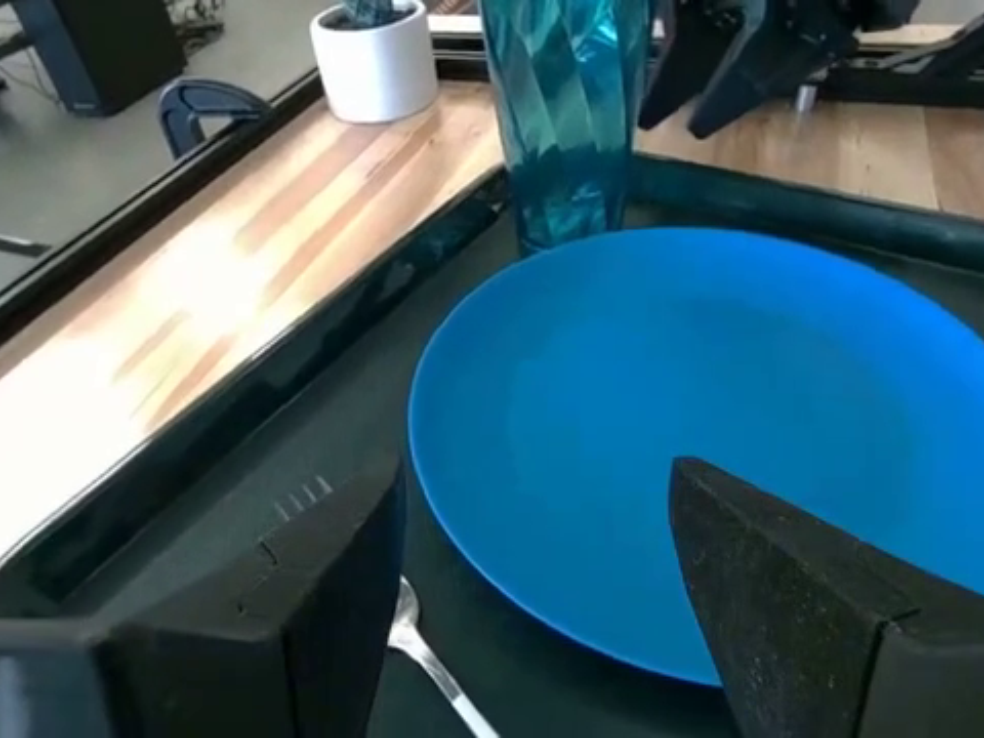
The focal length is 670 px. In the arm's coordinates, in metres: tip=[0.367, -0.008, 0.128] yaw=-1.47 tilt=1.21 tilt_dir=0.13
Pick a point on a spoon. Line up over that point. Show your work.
Spoon: at (406, 642)
Where the gripper would land: below the image
Offset right in the image ≈ -0.050 m
Offset up in the image ≈ 0.043 m
Image right, in the arm's axes = (cos(yaw), sin(yaw)) = (cos(-1.47), sin(-1.47)) = (0.101, -0.995)
Image up, in the arm's axes = (-sin(yaw), cos(yaw)) = (0.995, 0.101)
Move = offset right × image right + offset up × image up = -0.050 × (0.101, -0.995) + 0.043 × (0.995, 0.101) = (0.038, 0.054) m
Target = tip + move = (0.367, -0.008) + (0.038, 0.054) = (0.405, 0.046) m
Distance to move = √(0.038² + 0.054²) = 0.066 m
Lined up before moving (within 0.02 m)? 0.066 ≥ 0.02, so no
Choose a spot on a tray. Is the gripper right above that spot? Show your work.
Tray: at (302, 417)
Where the gripper would land: below the image
Offset right in the image ≈ -0.110 m
Offset up in the image ≈ 0.156 m
Image right, in the arm's axes = (cos(yaw), sin(yaw)) = (cos(-1.47), sin(-1.47)) = (0.101, -0.995)
Image up, in the arm's axes = (-sin(yaw), cos(yaw)) = (0.995, 0.101)
Move = offset right × image right + offset up × image up = -0.110 × (0.101, -0.995) + 0.156 × (0.995, 0.101) = (0.144, 0.125) m
Target = tip + move = (0.367, -0.008) + (0.144, 0.125) = (0.511, 0.117) m
Distance to move = √(0.144² + 0.125²) = 0.191 m
Lined up (within 0.02 m)? 0.191 ≥ 0.02, so no
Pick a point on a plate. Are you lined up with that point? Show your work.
Plate: at (724, 347)
Where the gripper would land: below the image
Offset right in the image ≈ 0.094 m
Offset up in the image ≈ 0.179 m
Image right, in the arm's axes = (cos(yaw), sin(yaw)) = (cos(-1.47), sin(-1.47)) = (0.101, -0.995)
Image up, in the arm's axes = (-sin(yaw), cos(yaw)) = (0.995, 0.101)
Move = offset right × image right + offset up × image up = 0.094 × (0.101, -0.995) + 0.179 × (0.995, 0.101) = (0.188, -0.075) m
Target = tip + move = (0.367, -0.008) + (0.188, -0.075) = (0.555, -0.083) m
Distance to move = √(0.188² + (-0.075)²) = 0.202 m
Lined up (within 0.02 m)? 0.202 ≥ 0.02, so no
